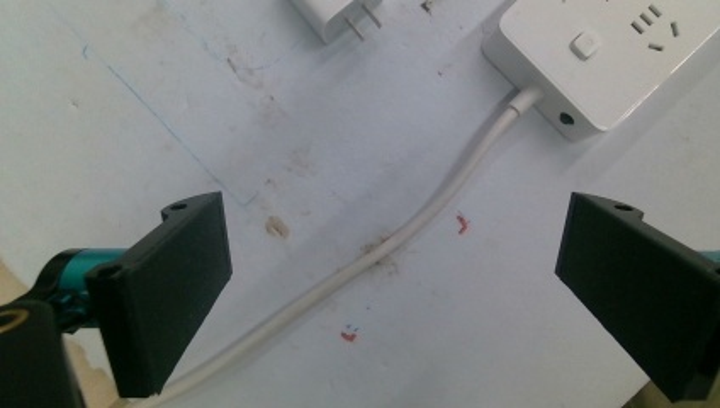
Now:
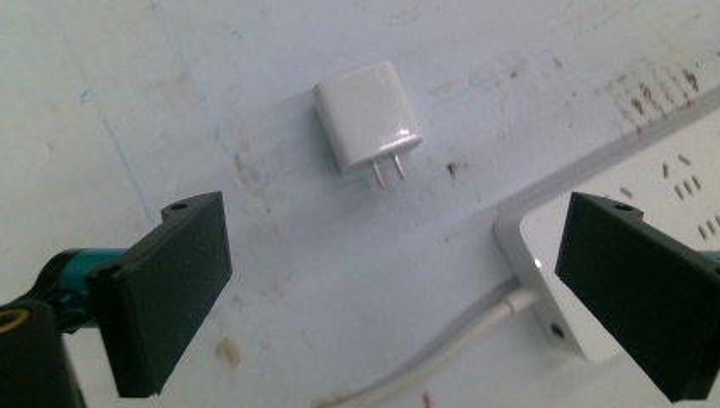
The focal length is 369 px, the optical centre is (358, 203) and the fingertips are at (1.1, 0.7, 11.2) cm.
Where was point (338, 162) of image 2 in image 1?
[318, 32]
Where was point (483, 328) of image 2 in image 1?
[493, 138]
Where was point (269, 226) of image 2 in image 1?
[276, 112]
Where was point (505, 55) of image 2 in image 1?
out of view
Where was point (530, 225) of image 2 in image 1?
[511, 23]
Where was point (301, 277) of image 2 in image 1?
[318, 147]
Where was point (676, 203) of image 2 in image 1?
out of view
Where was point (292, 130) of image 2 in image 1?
[270, 19]
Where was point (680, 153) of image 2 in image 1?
out of view
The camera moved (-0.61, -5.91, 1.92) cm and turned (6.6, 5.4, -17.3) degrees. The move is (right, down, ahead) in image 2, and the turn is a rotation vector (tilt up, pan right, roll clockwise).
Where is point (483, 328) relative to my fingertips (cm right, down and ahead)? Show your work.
Same point in image 1: (493, 138)
Lens distortion: small
With the camera's turn undone = (493, 138) rotated by (-6.6, -5.4, 17.3) degrees = (461, 218)
Shift in y = 218 - 328 = -110 px
Pixels from centre = 218 - 203 = 15 px
Depth = (focal length * move down - pixels from centre * move ahead) / shift = (369 * (-5.91) - 15 * 1.92) / (-110) = (-2180.79 - 28.8) / (-110) = -2209.59 / (-110) = 20.1 cm
Right of the camera = (x - centre x) * depth / focal length = (483 - 358) * 20.1 / 369 = 6.8 cm
Down from the camera = (y - centre y) * depth / focal length = (328 - 203) * 20.1 / 369 = 6.8 cm
From the fingertips = (right, down, depth) - fingertips = (6.8, 6.8, 20.1) - (1.1, 0.7, 11.2) = (5.7, 6.1, 8.9) cm
Between the fingers? no
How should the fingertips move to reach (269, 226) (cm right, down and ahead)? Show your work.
Same point in image 1: (276, 112)
Lens distortion: small
With the camera's turn undone = (276, 112) rotated by (-6.6, -5.4, 17.3) degrees = (266, 129)
Shift in y = 129 - 226 = -97 px
Pixels from centre = 129 - 203 = -74 px
Depth = (focal length * move down - pixels from centre * move ahead) / shift = (369 * (-5.91) - (-74) * 1.92) / (-97) = (-2180.79 - (-142.08)) / (-97) = -2038.71 / (-97) = 21.0 cm
Right of the camera = (x - centre x) * depth / focal length = (269 - 358) * 21.0 / 369 = -5.1 cm
Down from the camera = (y - centre y) * depth / focal length = (226 - 203) * 21.0 / 369 = 1.3 cm
From the fingertips = (right, down, depth) - fingertips = (-5.1, 1.3, 21.0) - (1.1, 0.7, 11.2) = (-6.2, 0.6, 9.8) cm
Between the fingers? no
